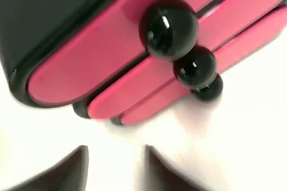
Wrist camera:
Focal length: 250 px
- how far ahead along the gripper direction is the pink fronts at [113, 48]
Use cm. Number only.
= 4.2
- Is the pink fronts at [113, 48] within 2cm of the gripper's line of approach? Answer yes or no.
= No.
